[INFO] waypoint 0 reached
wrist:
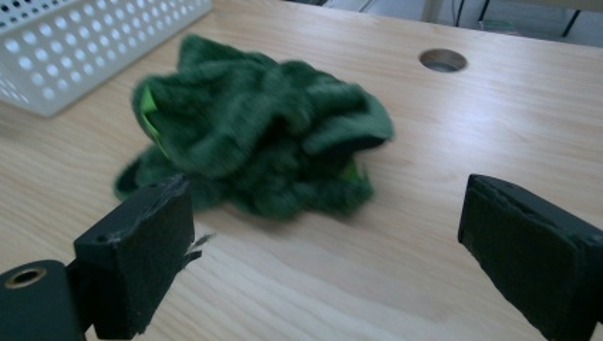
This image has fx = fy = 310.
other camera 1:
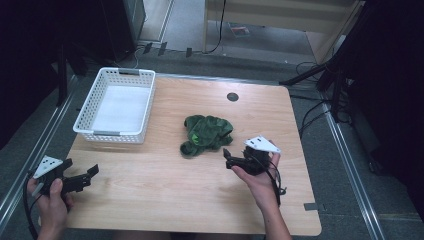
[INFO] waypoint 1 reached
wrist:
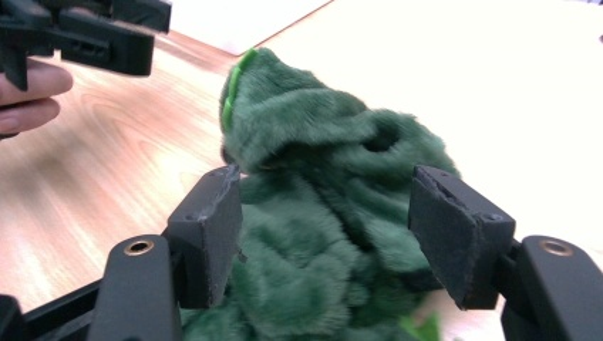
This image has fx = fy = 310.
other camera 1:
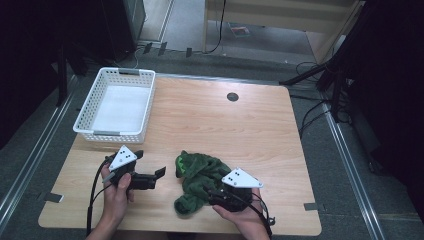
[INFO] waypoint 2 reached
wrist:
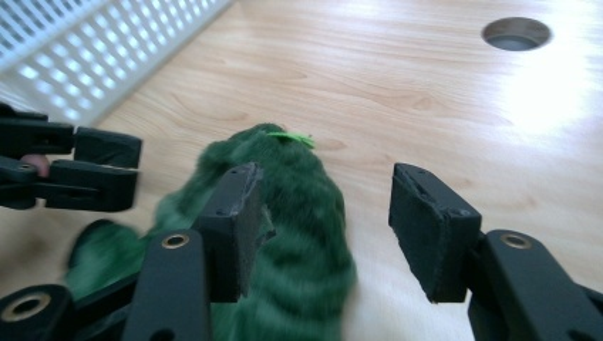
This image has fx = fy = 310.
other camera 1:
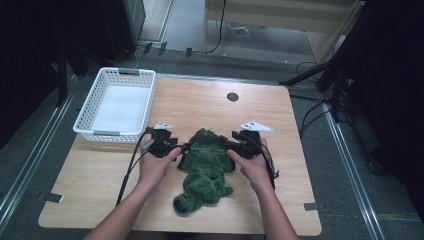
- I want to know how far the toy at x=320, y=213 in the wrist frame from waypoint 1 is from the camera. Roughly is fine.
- 18 centimeters.
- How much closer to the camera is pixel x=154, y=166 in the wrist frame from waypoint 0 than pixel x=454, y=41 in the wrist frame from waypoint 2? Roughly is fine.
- 6 centimeters.
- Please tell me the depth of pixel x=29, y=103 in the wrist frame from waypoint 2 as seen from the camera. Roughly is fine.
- 25 centimeters.
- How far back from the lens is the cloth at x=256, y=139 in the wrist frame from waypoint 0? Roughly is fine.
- 19 centimeters.
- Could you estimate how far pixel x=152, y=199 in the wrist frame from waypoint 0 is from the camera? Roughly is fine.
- 7 centimeters.
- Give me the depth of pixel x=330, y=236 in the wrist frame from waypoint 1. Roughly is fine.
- 17 centimeters.
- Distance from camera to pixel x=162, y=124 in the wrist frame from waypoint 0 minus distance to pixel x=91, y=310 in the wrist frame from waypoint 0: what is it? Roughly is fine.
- 13 centimeters.
